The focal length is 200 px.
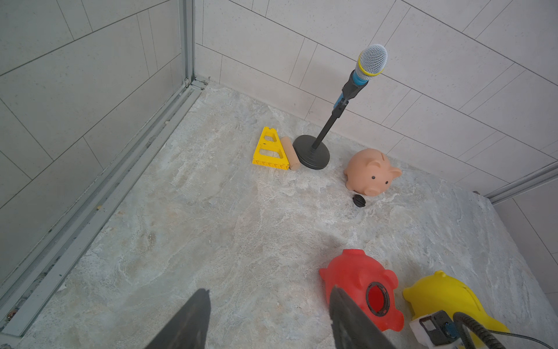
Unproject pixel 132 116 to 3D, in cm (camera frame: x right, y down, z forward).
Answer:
(-29.7, -13.6, 42.0)

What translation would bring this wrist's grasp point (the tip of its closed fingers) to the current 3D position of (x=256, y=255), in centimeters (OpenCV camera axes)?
(-2.6, 7.2, 25.8)

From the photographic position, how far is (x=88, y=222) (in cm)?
31.4

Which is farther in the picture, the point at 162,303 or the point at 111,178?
the point at 111,178

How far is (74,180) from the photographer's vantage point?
0.337 metres

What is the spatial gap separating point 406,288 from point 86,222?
606mm

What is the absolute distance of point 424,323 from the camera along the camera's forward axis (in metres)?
0.280

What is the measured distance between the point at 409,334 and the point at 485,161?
25.34 inches

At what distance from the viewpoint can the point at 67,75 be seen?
0.910 feet

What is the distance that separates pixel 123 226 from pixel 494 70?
0.867m

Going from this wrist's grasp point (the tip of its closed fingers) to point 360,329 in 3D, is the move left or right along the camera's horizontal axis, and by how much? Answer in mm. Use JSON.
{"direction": "right", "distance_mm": 30}

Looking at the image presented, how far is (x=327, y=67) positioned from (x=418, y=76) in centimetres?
23.9

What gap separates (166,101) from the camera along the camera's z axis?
0.519 m

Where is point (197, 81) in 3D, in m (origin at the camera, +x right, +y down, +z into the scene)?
(-0.220, -0.287, 0.584)

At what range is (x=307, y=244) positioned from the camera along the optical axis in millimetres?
395

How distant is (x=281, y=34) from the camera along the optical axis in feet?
1.597

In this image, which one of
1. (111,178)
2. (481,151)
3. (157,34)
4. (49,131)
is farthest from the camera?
(481,151)

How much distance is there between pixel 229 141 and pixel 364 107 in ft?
1.368

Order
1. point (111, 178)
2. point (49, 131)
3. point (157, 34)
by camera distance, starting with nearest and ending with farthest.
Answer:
point (49, 131)
point (111, 178)
point (157, 34)

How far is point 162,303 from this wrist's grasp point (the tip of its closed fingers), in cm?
26.4

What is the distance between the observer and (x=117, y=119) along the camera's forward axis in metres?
0.385

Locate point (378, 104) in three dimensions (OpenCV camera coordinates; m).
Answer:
(0.320, -0.219, 0.576)

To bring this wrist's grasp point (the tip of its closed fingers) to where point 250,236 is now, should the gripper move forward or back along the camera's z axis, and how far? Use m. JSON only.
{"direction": "forward", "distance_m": 0.273}

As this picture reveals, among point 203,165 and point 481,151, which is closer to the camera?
point 203,165

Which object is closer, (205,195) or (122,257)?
(122,257)

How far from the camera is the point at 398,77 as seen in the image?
516 mm

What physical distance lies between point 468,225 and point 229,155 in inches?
29.17
